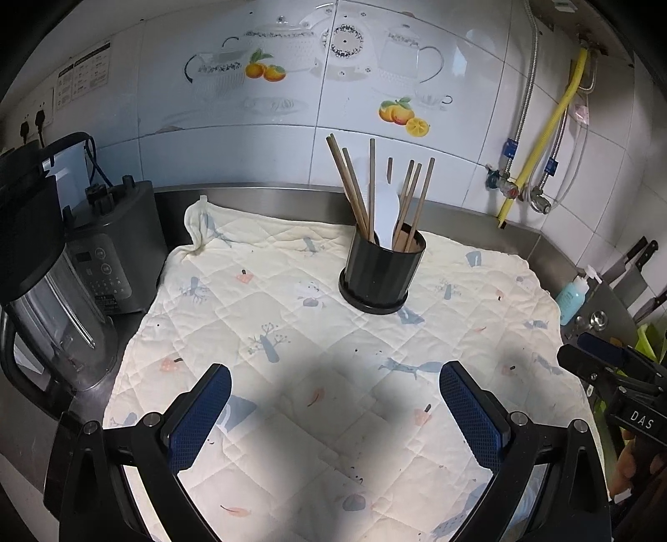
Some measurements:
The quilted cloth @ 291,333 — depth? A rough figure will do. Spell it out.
thirty-three centimetres

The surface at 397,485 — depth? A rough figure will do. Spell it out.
twenty centimetres

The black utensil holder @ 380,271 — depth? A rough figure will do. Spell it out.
thirty-three centimetres

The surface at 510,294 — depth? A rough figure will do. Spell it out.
forty-seven centimetres

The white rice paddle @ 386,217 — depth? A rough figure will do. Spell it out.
thirty-six centimetres

